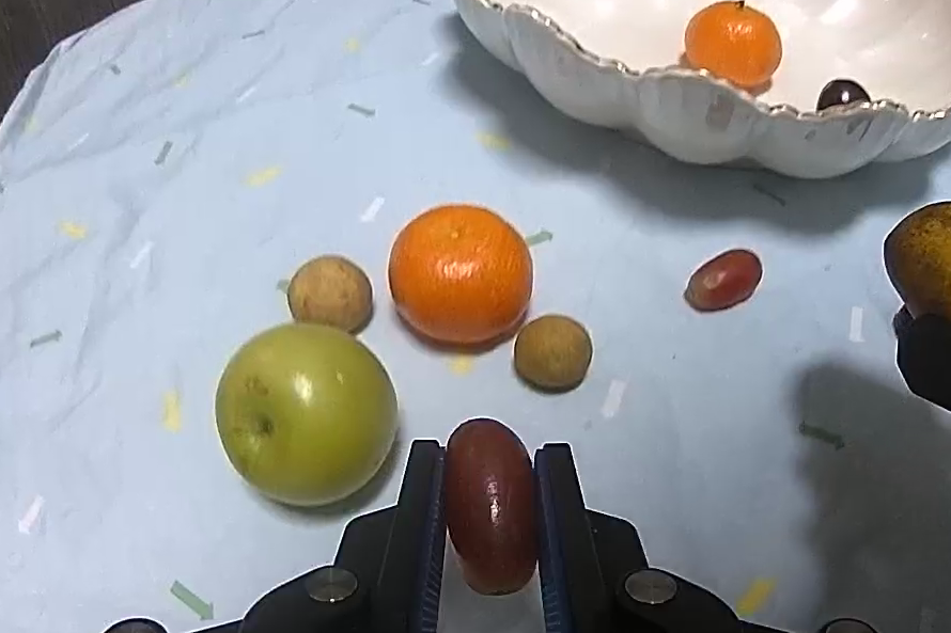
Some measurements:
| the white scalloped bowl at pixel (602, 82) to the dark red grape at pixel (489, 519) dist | 6.4 inches |
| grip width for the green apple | 1.9 inches |
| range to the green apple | 5.9 inches |
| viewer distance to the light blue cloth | 10.7 inches |
